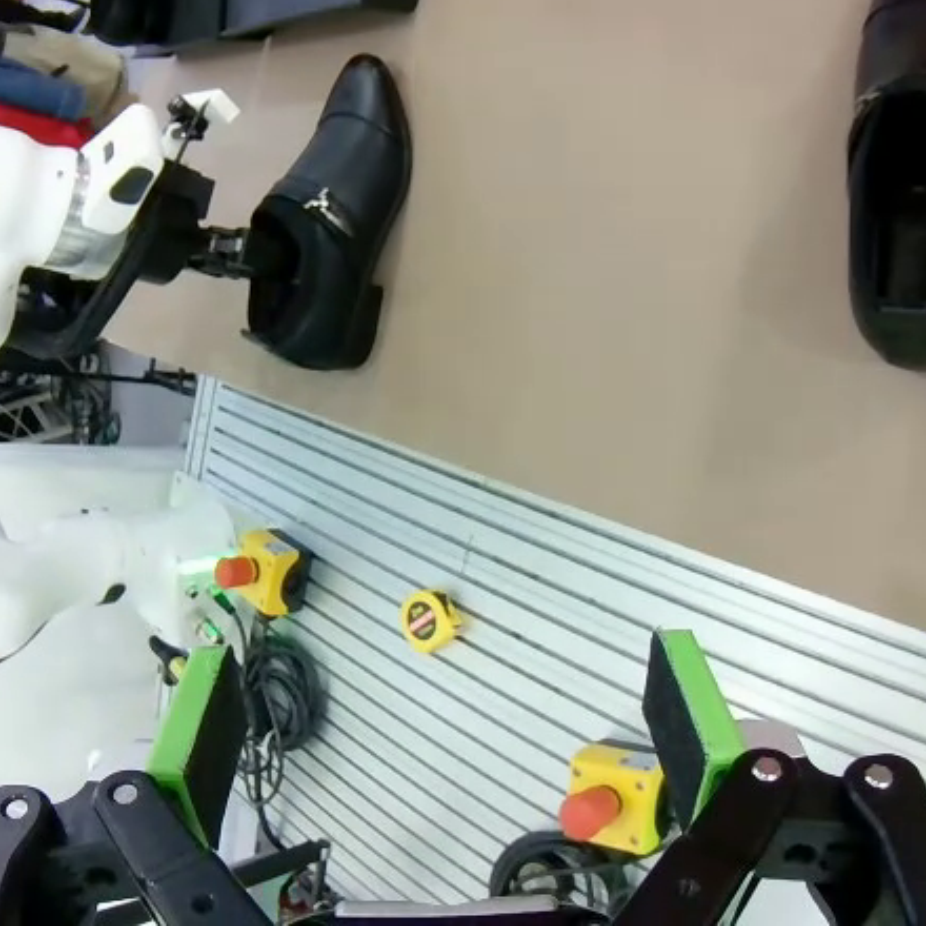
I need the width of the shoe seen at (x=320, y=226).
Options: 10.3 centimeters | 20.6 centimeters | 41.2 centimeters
10.3 centimeters
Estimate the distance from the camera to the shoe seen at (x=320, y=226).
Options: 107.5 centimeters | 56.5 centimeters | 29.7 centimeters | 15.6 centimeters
56.5 centimeters
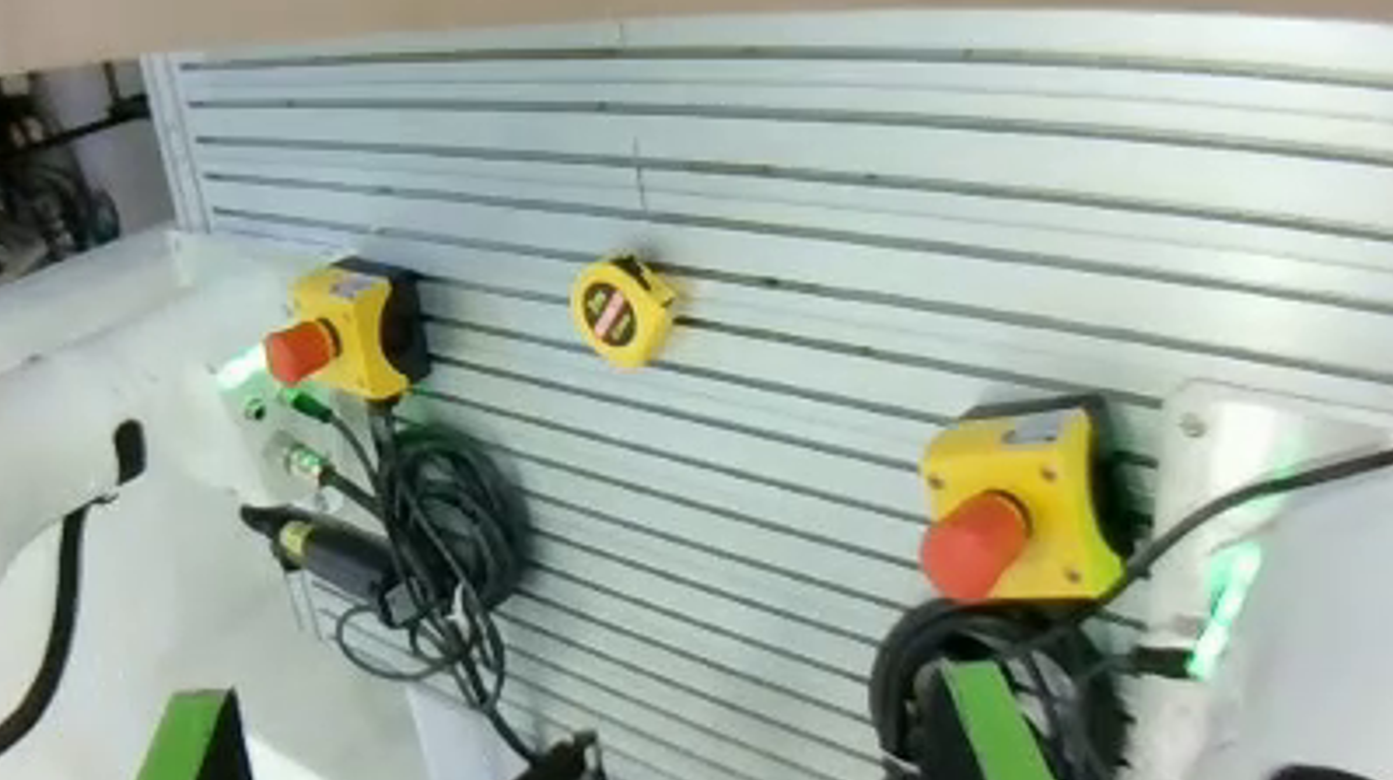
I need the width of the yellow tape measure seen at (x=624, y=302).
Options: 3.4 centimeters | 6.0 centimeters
6.0 centimeters
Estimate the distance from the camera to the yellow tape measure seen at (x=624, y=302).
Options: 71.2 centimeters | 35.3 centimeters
71.2 centimeters
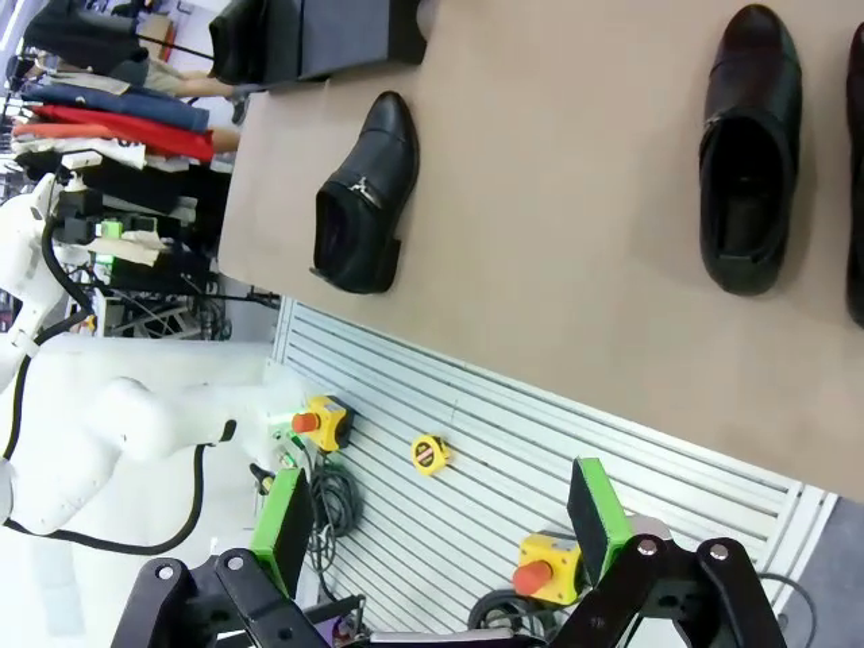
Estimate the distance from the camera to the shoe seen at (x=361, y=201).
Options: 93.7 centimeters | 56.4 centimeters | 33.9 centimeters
56.4 centimeters
